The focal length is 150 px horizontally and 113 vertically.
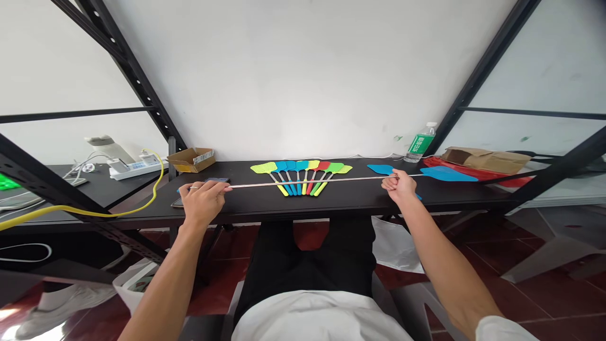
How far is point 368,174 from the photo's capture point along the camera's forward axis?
0.581 meters

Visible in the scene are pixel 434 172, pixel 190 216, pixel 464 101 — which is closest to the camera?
pixel 190 216

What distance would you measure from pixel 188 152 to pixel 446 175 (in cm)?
93.5

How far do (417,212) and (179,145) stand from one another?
86.7cm

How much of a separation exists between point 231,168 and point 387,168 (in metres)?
0.664

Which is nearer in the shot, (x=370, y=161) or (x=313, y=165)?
(x=313, y=165)

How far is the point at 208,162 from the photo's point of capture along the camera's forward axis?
66.4cm

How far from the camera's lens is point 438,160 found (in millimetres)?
618

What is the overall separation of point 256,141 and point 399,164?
2.197 feet

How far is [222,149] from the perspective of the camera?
2.211 feet

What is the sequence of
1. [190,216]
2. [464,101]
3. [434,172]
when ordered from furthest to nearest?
[464,101] → [434,172] → [190,216]

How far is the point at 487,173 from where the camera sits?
0.527m

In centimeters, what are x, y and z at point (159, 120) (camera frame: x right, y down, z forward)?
(-55.2, -25.2, 56.7)

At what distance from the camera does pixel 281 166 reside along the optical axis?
2.108 feet

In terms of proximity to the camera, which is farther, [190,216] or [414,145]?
[414,145]

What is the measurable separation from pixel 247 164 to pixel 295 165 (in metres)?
0.224

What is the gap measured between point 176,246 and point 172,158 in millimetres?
471

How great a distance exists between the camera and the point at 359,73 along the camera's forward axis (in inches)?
21.63

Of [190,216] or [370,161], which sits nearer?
[190,216]

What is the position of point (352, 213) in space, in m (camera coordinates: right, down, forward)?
(0.147, 0.177, 0.476)

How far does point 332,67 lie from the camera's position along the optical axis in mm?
534

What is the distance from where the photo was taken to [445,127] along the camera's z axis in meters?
0.650

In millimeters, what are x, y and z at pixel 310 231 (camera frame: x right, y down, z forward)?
(26, 514, 967)
